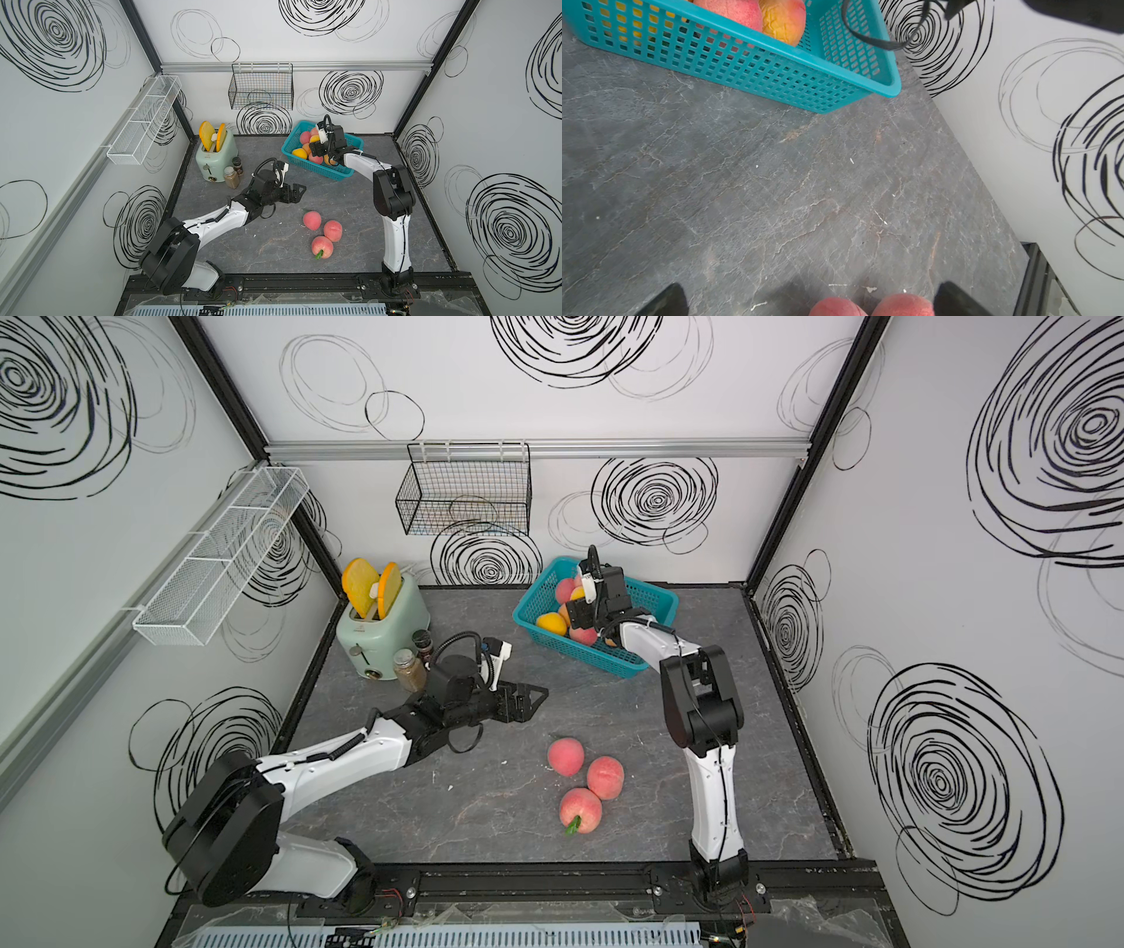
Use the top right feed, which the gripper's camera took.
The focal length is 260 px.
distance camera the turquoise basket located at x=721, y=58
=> Approx. 24.9 cm.
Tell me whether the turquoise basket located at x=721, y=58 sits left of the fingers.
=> Yes.
